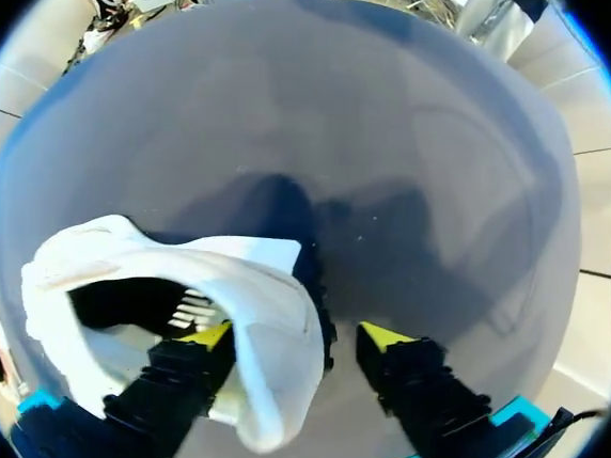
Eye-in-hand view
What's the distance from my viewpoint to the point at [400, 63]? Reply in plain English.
167 mm from the camera.
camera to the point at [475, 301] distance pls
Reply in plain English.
About 177 mm.
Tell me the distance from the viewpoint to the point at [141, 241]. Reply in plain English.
Looks like 149 mm.
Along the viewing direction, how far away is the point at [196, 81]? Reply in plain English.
I'd say 153 mm.
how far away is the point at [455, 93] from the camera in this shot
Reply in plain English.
I'd estimate 172 mm.
